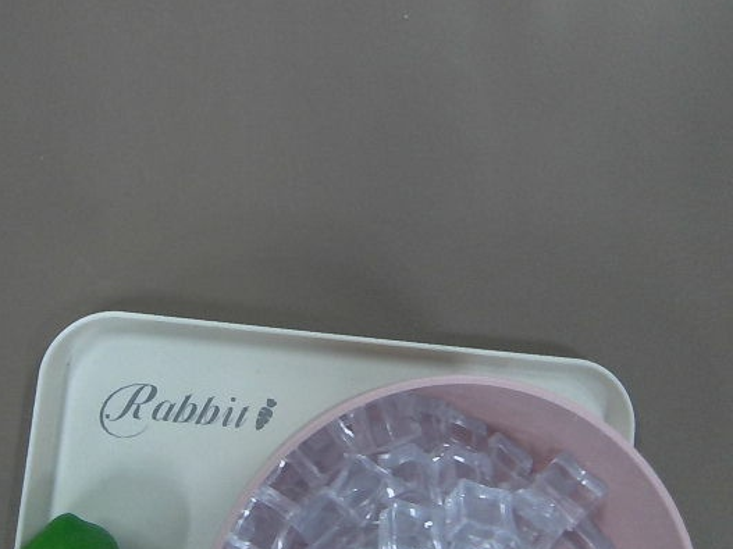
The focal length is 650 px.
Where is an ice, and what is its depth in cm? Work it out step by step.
Position in the image: (564, 480)
Opposite edges: (548, 464), (591, 511)
Span in pixels = sqrt((591 - 548)^2 + (511 - 464)^2) = 64 px
Actual span: about 2.7 cm
Depth = focal length * actual span / span in pixels = 650 * 2.7 / 64 = 27.4 cm
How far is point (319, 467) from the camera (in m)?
0.268
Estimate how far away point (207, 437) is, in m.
0.326
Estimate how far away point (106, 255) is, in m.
0.327
